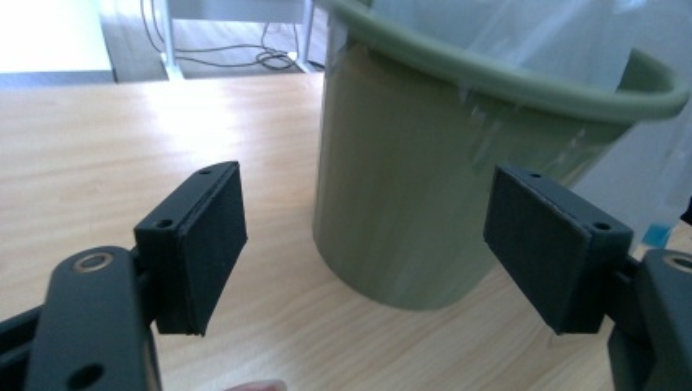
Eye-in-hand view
Quick sanity check: the point at (286, 43) more than 100 centimeters out from the camera? (Y/N)
Y
Give me the direct distance from the point at (190, 46) to the point at (400, 238).
223.7 centimeters
Compute the depth of the point at (190, 46) in camera coordinates.
205.0 centimeters
